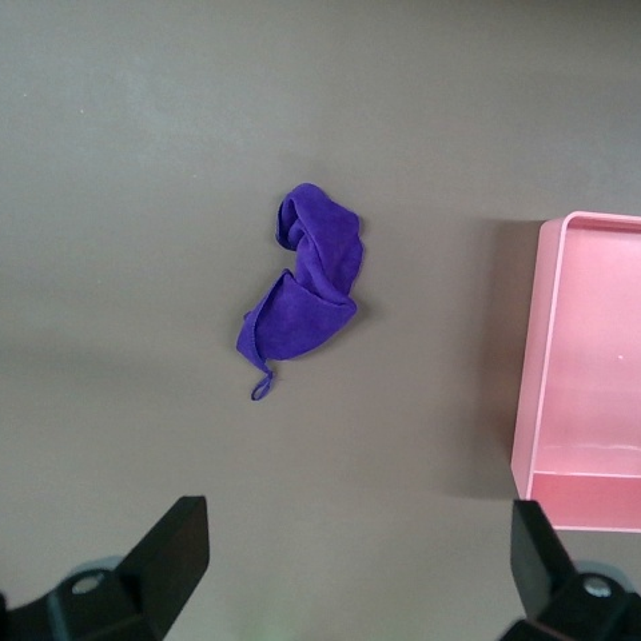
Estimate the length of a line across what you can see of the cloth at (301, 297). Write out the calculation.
Real size ≈ 9.2 cm
Opposite edges: (270, 288), (353, 314)
Apparent size = √((353 − 270)² + (314 − 288)²) = 87 px
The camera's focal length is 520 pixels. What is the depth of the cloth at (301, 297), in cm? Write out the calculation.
Depth = focal length × real size ÷ apparent size = 520 × 9.2 ÷ 87 = 55.0 cm
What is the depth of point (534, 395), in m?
0.54
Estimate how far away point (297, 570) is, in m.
0.65
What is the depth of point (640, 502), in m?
0.58
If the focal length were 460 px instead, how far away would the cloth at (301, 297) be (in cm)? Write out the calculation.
Depth = focal length × real size ÷ apparent size = 460 × 9.2 ÷ 87 = 48.6 cm
